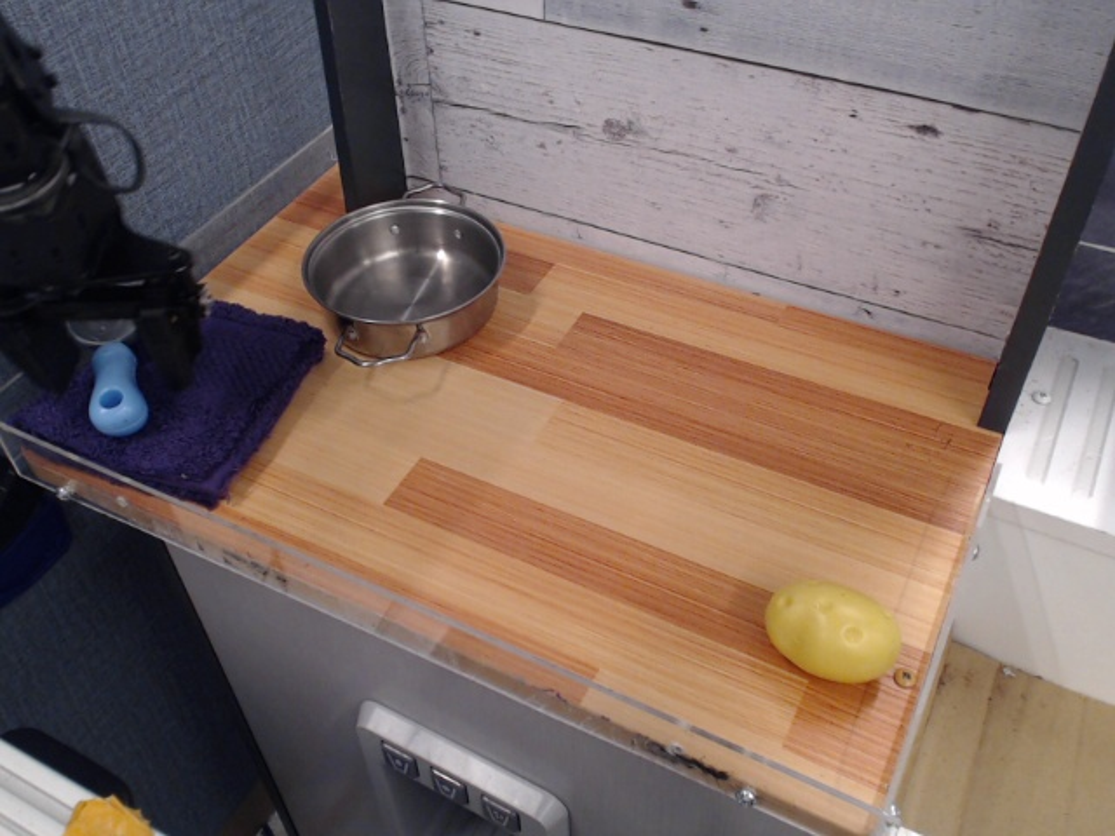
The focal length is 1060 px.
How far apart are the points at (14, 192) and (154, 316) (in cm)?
6.7
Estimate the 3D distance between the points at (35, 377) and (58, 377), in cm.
1.0
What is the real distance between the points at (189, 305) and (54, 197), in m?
0.063
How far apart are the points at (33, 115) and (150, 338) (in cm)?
9.4
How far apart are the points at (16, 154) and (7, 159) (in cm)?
0.4
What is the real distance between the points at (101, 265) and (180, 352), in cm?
4.5
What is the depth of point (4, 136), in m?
0.356
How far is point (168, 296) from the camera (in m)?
0.417
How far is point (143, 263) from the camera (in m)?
0.408
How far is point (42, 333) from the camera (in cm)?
44.4
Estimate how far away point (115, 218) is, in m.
0.426
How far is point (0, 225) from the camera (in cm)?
38.2
